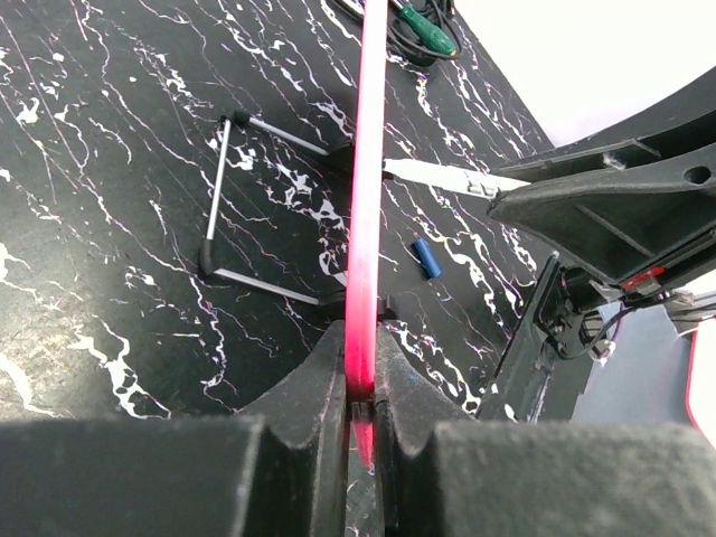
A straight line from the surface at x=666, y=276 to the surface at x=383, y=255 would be 27.1 cm long.
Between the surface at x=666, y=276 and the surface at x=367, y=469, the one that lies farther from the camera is the surface at x=367, y=469.
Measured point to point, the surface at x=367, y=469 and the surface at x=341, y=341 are 28.6 cm apart.
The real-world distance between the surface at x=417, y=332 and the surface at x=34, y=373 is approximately 30.3 cm.
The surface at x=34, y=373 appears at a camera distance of 27.1 cm.
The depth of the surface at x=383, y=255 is 46.8 cm.
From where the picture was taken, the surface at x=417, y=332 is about 45.8 cm away.
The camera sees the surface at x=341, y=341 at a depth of 12.2 cm.
